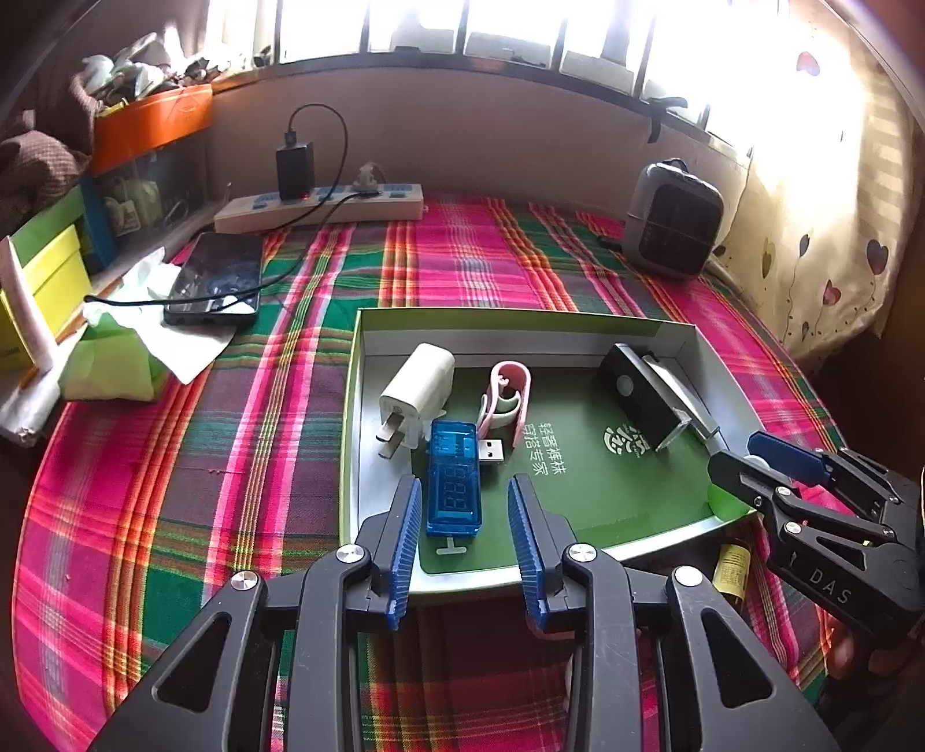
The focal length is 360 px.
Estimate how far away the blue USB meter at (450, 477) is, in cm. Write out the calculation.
True size ≈ 2.2 cm
Opposite edges: (428, 477), (479, 479)
Apparent size = √((479 - 428)² + (479 - 477)²) = 51 px
Distance from the camera = focal length · true size / apparent size = 360 · 2.2 / 51 = 15.5 cm
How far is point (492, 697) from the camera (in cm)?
10.0
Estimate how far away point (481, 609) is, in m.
0.125
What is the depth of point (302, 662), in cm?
4.4
